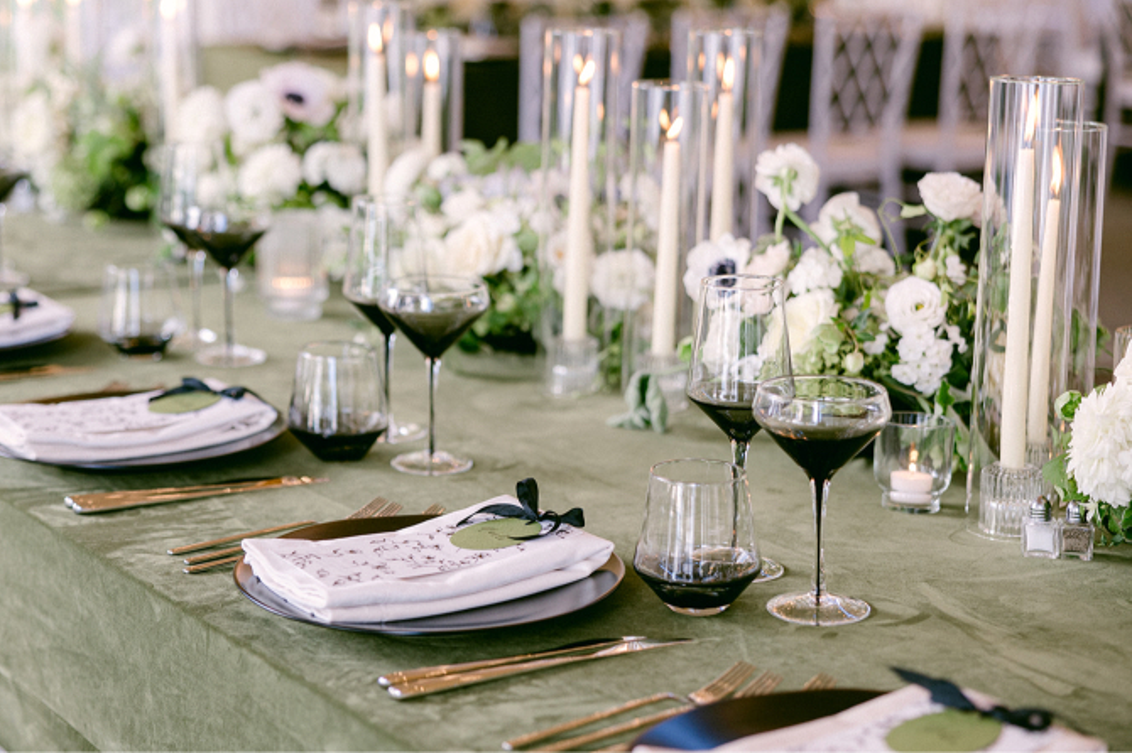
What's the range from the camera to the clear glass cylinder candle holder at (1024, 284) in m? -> roughly 1.73 meters
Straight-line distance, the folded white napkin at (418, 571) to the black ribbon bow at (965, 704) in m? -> roughly 0.39 meters
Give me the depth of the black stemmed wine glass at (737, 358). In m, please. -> roughly 1.62 meters
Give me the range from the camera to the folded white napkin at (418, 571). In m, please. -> roughly 1.58 meters
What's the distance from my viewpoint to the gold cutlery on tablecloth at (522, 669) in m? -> roughly 1.49 meters
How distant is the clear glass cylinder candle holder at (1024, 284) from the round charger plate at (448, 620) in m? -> roughly 0.53 meters
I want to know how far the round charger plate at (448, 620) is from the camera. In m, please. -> roughly 1.53 meters
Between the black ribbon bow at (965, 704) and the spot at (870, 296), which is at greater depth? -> the spot at (870, 296)
